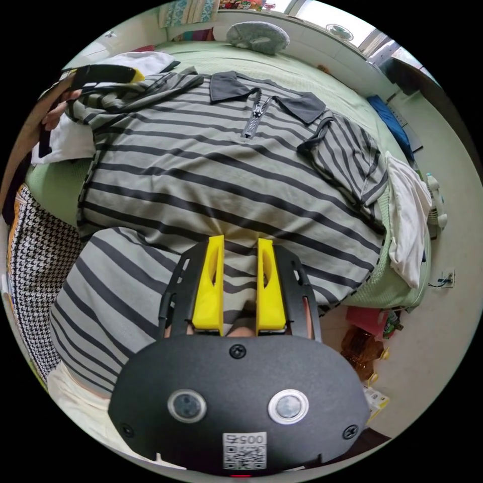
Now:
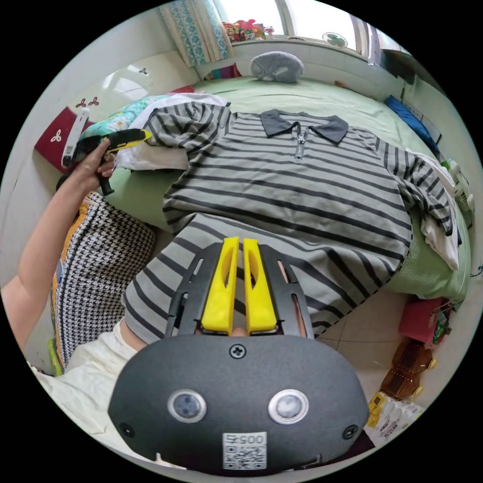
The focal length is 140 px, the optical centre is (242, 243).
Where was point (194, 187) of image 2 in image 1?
[100, 181]
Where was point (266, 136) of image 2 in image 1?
[210, 102]
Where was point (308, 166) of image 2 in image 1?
[257, 150]
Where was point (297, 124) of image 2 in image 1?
[258, 90]
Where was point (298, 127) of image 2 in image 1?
[257, 94]
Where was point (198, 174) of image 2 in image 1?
[106, 161]
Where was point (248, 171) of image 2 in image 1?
[165, 155]
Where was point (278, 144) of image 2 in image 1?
[223, 115]
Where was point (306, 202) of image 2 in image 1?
[244, 210]
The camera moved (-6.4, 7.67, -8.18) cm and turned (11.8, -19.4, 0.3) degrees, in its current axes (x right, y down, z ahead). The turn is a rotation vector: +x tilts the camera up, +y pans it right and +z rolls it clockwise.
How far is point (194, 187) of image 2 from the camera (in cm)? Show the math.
Same point in image 1: (100, 181)
Lens distortion: too large to triangulate
Depth ≈ 33.7 cm
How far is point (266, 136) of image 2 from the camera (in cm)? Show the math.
Same point in image 1: (210, 102)
Lens distortion: too large to triangulate
Depth ≈ 34.7 cm
